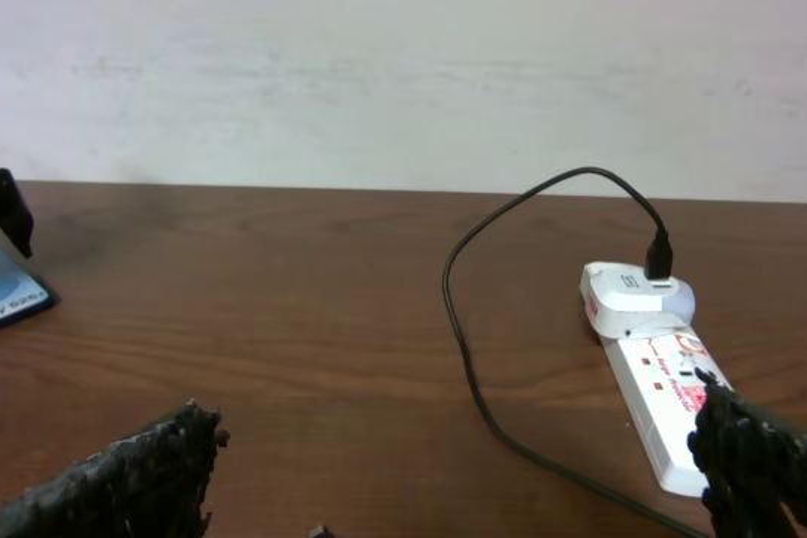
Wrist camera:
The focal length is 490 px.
### gripper to the white adapter at (640, 308): go left or go right?
Options: left | right
right

### find the forward offset of the white adapter at (640, 308) from the fingertips along the gripper's pointing direction
Options: 21.7 centimeters | 10.3 centimeters
21.7 centimeters

